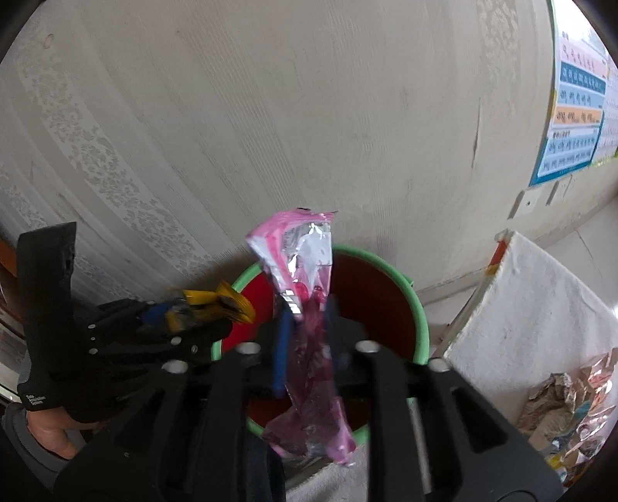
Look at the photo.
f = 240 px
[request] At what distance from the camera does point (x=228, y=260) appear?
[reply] 380 mm
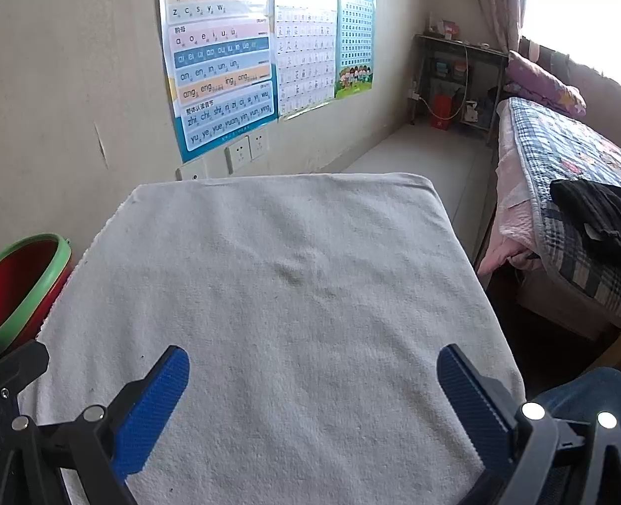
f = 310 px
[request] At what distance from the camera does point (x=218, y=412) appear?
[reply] 225 mm
